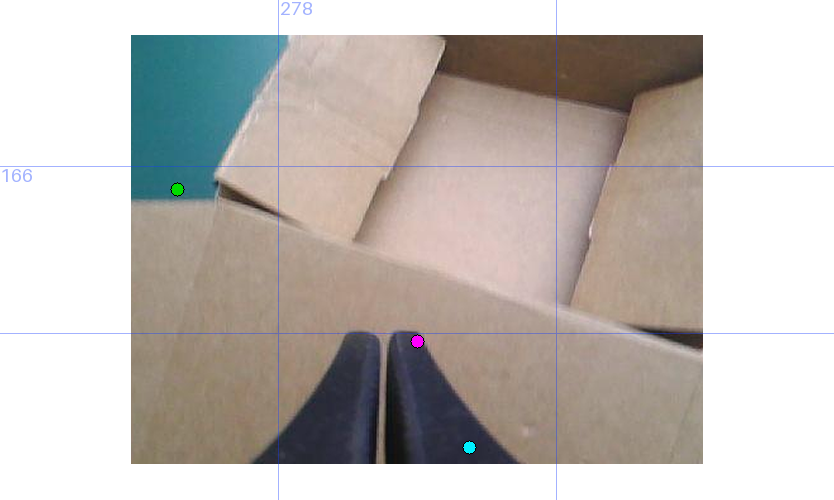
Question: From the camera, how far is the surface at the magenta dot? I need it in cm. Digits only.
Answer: 11.5

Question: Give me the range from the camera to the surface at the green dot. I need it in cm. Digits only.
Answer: 45.0

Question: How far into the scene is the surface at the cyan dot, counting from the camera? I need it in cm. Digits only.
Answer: 8.2

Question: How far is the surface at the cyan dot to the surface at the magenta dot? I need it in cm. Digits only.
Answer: 3.5

